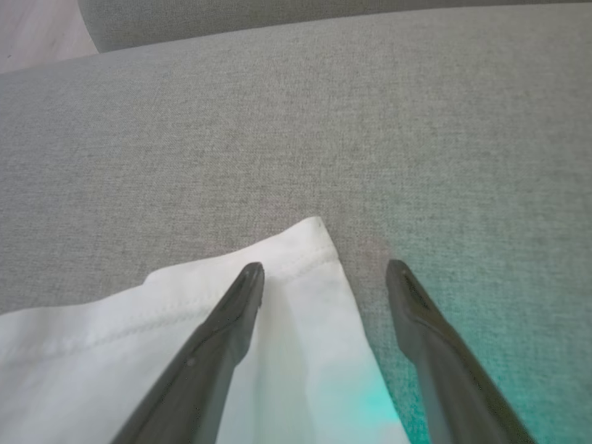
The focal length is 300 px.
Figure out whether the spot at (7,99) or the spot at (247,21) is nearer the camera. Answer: spot at (7,99)
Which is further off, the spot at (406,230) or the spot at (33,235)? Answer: spot at (33,235)
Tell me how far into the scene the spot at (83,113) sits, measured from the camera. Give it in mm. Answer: 180
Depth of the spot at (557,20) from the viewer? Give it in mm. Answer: 141
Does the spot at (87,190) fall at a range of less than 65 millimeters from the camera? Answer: No
